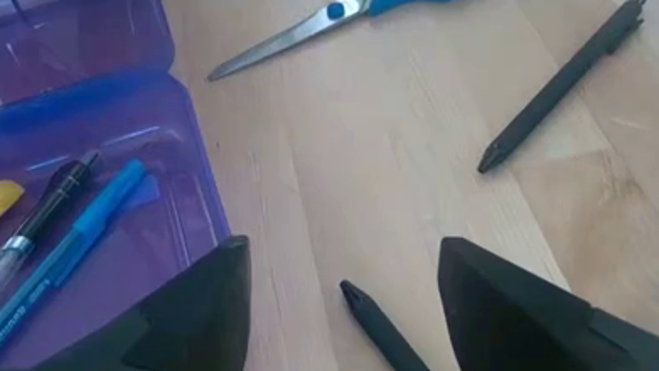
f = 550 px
distance camera to the surface at (373, 83) = 281 millimeters
the surface at (230, 326) or the surface at (2, 100) in front = the surface at (230, 326)
closest between the surface at (270, 76) and the surface at (604, 247) = the surface at (604, 247)
Euclidean distance the surface at (230, 326) to the surface at (604, 247) = 186 millimeters
